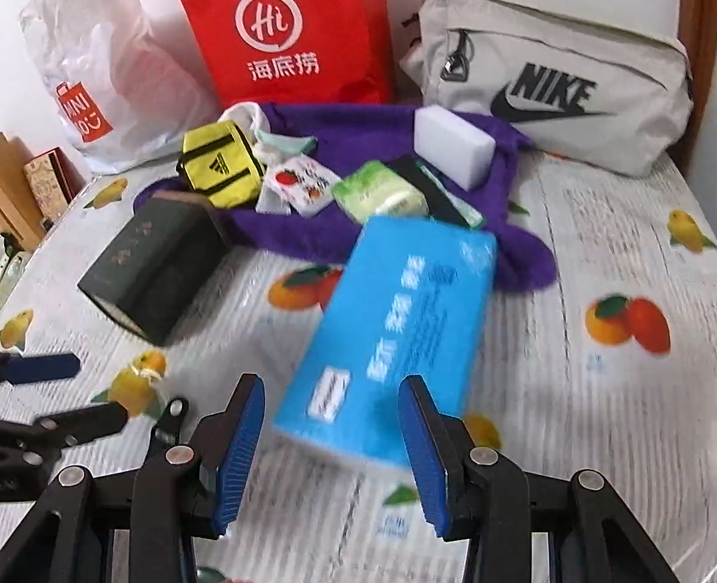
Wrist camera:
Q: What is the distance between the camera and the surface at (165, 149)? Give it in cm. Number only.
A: 44.2
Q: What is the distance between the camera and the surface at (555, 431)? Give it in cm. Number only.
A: 19.7
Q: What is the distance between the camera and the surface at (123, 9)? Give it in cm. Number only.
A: 29.0
